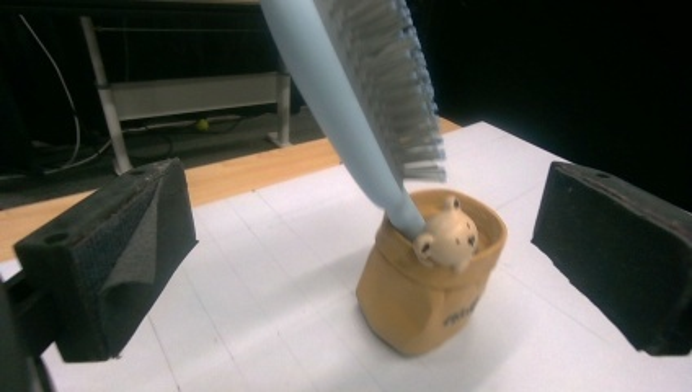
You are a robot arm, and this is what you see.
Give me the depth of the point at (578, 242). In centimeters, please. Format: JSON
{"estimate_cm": 8.1}
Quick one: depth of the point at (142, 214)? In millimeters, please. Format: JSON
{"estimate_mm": 70}
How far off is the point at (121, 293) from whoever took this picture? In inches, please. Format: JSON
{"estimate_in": 2.5}
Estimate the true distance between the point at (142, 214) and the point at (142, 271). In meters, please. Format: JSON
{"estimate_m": 0.011}
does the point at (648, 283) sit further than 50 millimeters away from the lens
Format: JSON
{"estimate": true}
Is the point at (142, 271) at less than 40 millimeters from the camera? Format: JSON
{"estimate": false}
